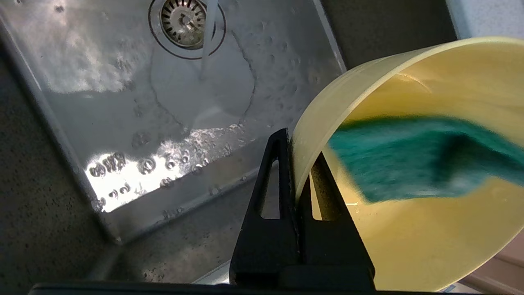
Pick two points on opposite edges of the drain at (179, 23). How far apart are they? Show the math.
True size ≈ 6.4 cm
Edges: (161, 22), (204, 25)
Apparent size = sqrt((204 - 161)^2 + (25 - 22)^2) = 43 px
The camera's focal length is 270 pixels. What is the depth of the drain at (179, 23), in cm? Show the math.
Depth = focal length * true size / apparent size = 270 * 6.4 / 43 = 40.2 cm
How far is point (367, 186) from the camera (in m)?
0.163
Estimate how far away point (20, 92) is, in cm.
32.0
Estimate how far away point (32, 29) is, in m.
0.345
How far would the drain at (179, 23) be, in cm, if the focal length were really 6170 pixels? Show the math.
Depth = focal length * true size / apparent size = 6170 * 6.4 / 43 = 918.3 cm
